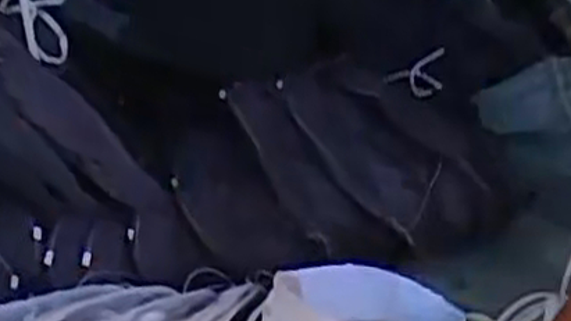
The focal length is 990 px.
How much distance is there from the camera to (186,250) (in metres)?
0.82

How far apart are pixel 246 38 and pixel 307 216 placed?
1.405 ft

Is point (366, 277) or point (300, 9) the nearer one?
point (366, 277)

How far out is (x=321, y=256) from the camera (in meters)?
0.83

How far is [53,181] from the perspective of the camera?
78.1cm

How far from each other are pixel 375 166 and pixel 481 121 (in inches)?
6.20

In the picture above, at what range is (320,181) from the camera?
834 millimetres

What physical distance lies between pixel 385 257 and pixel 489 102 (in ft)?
0.67

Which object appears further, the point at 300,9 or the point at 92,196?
the point at 300,9

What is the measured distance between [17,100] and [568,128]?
20.74 inches

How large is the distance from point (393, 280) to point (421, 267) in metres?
0.06

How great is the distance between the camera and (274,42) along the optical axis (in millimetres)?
1212

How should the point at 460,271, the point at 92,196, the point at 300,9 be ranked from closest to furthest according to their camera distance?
the point at 92,196 < the point at 460,271 < the point at 300,9

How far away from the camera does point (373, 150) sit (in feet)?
2.74

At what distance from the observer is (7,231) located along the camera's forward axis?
82.8cm

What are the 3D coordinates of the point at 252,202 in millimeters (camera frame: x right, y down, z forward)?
(-27, 35, 828)

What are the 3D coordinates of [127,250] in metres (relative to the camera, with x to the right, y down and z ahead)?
(-0.127, 0.074, 0.810)

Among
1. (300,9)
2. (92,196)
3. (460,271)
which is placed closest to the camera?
(92,196)

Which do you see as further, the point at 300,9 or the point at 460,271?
the point at 300,9

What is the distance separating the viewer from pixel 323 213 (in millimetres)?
836

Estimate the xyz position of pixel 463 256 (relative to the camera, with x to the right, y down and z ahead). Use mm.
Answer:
(159, 86, 870)

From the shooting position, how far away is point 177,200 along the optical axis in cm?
79.0

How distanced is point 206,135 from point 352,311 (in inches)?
7.60
